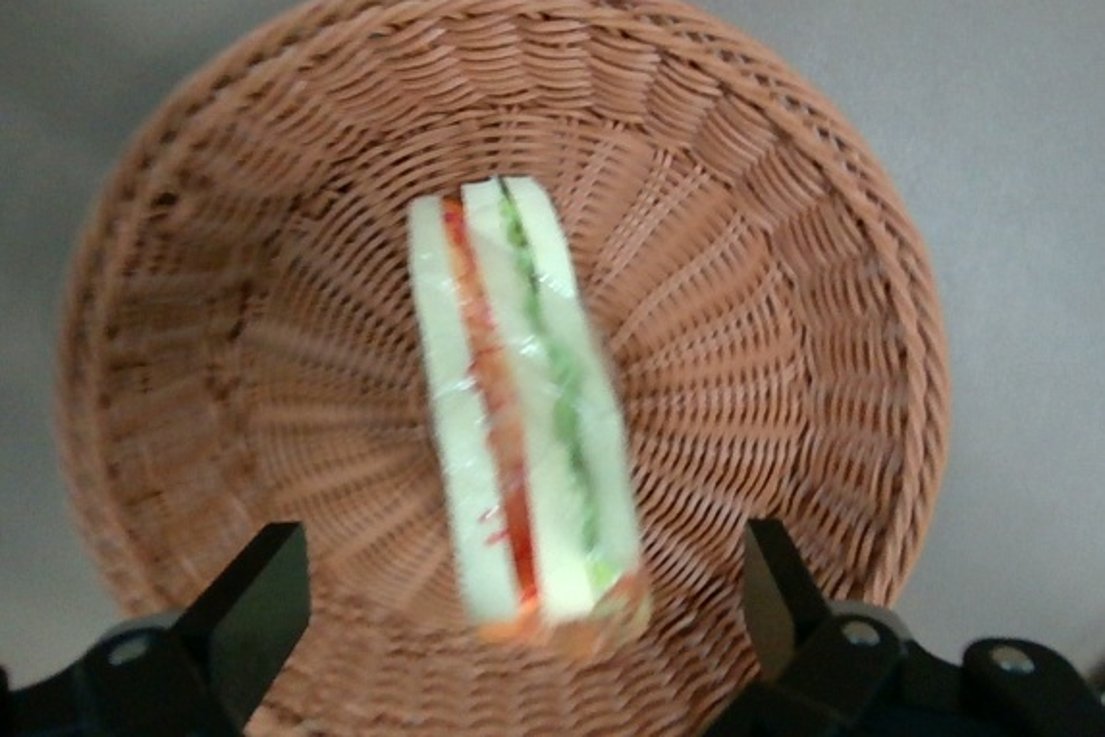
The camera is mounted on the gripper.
For the sandwich @ (527, 423), is its width over 2.2 cm?
A) Yes B) No
-> A
Camera-to-sandwich @ (527, 423) range?
A) 20.0 cm B) 40.4 cm
-> A
Could you work out the distance between the basket @ (240, 388) and the sandwich @ (527, 423)?
A) 7.3 cm B) 28.2 cm C) 14.4 cm D) 55.2 cm
-> C
Estimate how far from the lens the basket @ (240, 388) is.
A) 28.1 cm B) 15.3 cm C) 8.3 cm
-> A
